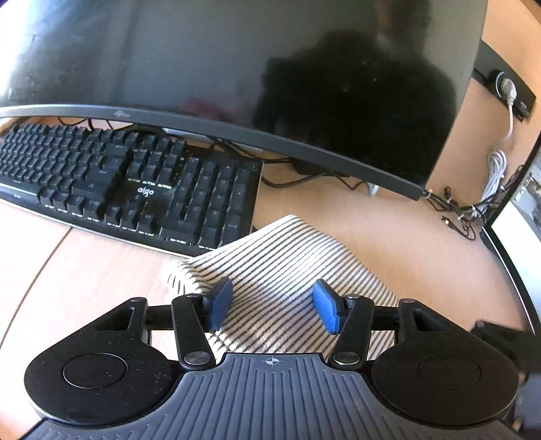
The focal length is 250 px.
From this vantage point, how far off is the black keyboard seen at [128, 182]? Use a full sentence.
The z-distance from the camera to the black keyboard seen at [128, 182] is 22.0 centimeters.

The large dark curved monitor seen at [237, 67] is less than 45 centimeters from camera, true? (yes/no)
yes

What's the z-distance of the spot at [119, 157] from the camera? Use a full sentence.
The camera sees the spot at [119, 157] at a depth of 22.4 centimeters.

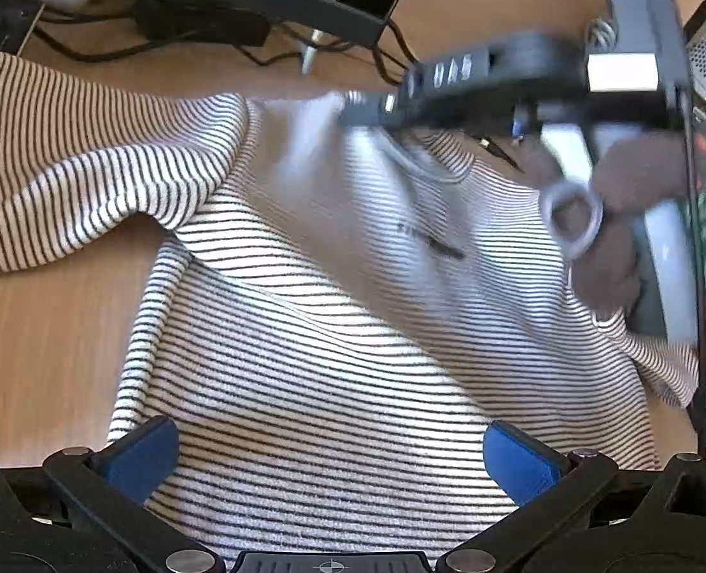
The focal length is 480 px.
From this vantage point, how far off is the light wooden counter seen at [10, 347]? Use a full sentence.
The z-distance from the camera to the light wooden counter seen at [10, 347] is 13.4 centimeters.

The striped shirt seen at [328, 347] is less than 8 centimeters from camera, true? (yes/no)
no

What's the z-distance of the spot at [305, 160] from the camera? Use a full sentence.
The camera sees the spot at [305, 160] at a depth of 23.7 centimeters.

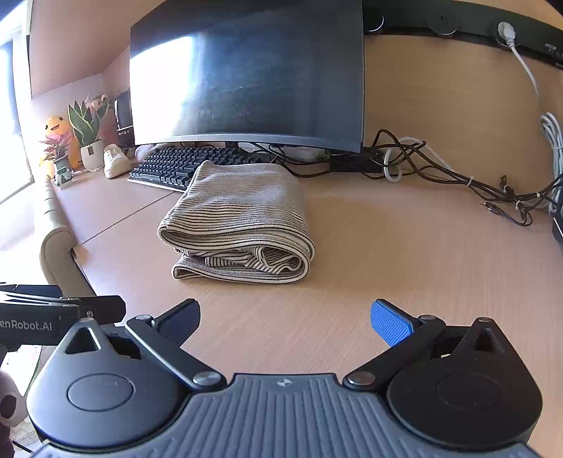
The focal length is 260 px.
From this vantage point, how far off is the spot at [267, 212]? Use a full sentence.
The z-distance from the camera to the spot at [267, 212] is 27.2 centimeters.

The spot at [382, 86] is less than 100 centimeters from camera, true? (yes/no)
yes

What's the z-distance of the spot at [234, 164] from the camera? Use a full sentence.
The camera sees the spot at [234, 164] at a depth of 47.1 centimeters.

